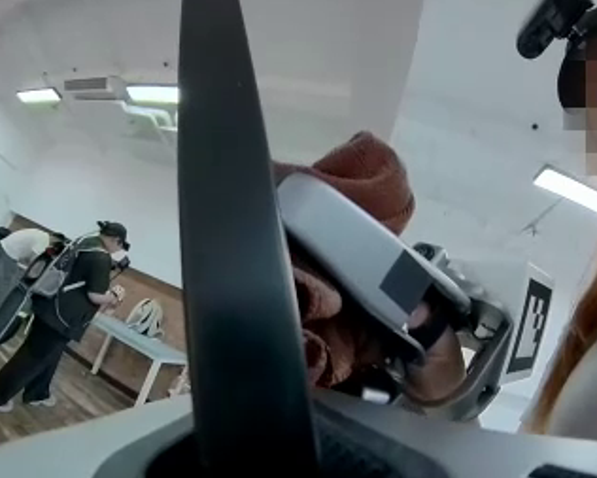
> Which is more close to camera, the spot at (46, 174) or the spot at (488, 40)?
the spot at (488, 40)
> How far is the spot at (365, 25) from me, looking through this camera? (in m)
0.94 metres
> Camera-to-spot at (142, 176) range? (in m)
4.07 metres
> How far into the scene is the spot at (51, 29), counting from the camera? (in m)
2.54 metres
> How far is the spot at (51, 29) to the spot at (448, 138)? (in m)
5.16 metres
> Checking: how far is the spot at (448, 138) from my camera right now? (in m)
2.71 metres
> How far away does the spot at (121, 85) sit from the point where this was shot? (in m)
2.61 metres
